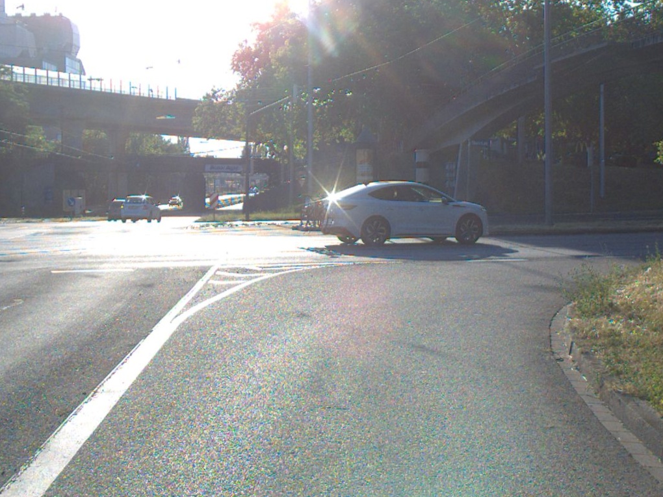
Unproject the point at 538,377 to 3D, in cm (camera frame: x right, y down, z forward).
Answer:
(172, 102, 880)

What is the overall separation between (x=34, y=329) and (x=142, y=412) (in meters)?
4.65

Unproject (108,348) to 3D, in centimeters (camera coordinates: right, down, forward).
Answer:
(-214, 91, 1010)

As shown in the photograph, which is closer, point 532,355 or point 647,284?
point 532,355

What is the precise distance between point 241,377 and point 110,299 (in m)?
6.47

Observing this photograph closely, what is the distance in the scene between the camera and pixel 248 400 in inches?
299

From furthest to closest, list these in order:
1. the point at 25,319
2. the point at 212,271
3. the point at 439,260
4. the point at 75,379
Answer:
the point at 439,260, the point at 212,271, the point at 25,319, the point at 75,379

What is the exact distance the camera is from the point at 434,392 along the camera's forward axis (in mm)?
8087

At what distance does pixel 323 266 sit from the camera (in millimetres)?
20159

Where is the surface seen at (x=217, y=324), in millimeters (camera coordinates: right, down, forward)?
(-1280, 811, 11819)

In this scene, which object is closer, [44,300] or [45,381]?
[45,381]

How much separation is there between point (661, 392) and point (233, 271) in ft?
41.9

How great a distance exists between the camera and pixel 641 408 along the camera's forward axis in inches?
278

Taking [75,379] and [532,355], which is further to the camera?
[532,355]

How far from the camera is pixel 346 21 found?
77.3m

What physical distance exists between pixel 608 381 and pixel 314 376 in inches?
91.4

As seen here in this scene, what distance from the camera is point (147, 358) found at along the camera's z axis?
30.9 ft

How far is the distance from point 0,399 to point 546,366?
4561mm

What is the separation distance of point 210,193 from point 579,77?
2066 cm

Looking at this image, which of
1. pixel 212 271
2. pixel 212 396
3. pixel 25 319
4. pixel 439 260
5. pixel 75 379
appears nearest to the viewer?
pixel 212 396

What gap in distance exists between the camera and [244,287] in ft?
53.0

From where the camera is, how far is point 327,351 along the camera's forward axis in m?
9.94

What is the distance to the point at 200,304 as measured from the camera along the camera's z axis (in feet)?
45.6
